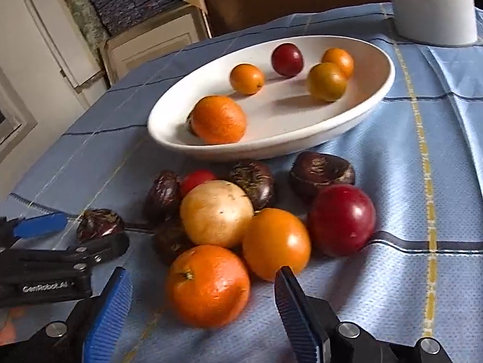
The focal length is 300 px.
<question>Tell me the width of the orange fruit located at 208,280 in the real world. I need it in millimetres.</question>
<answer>42</answer>
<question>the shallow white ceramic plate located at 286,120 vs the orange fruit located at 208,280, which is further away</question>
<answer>shallow white ceramic plate</answer>
